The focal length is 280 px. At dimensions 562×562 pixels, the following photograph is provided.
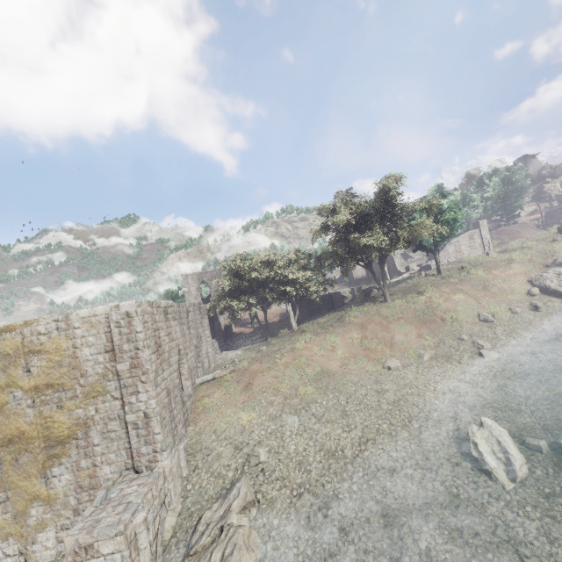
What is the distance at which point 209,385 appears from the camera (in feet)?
63.4

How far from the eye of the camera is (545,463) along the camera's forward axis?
1062cm

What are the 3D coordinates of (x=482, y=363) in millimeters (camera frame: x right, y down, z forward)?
(13290, 5415, 18531)

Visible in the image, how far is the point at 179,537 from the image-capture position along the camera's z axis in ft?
35.3

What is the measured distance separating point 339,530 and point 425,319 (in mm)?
18583

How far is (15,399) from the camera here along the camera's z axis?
37.8 feet

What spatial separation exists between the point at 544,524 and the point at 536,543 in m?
0.83

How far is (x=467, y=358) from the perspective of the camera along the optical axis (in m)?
19.3

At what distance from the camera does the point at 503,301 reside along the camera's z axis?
1003 inches

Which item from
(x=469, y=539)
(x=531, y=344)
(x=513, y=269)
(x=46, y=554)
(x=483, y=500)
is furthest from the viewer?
(x=513, y=269)

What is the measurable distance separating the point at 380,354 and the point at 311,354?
17.9 feet

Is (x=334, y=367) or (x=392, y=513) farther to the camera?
(x=334, y=367)

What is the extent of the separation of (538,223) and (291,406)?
227 feet

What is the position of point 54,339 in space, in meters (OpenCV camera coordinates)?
(-9.70, 2.50, 12.01)

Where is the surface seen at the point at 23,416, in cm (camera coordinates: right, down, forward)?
(-1045, 550, 1139)

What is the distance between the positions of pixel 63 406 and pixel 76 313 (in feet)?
12.9

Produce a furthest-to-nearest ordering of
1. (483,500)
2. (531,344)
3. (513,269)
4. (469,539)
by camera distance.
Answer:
(513,269), (531,344), (483,500), (469,539)

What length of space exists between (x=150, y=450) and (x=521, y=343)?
24.1 meters

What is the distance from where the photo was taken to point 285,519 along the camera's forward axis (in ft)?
34.3

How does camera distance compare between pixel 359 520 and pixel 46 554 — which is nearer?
pixel 359 520

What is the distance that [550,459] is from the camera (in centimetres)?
1074

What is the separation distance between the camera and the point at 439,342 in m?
21.5

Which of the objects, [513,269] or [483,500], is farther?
[513,269]
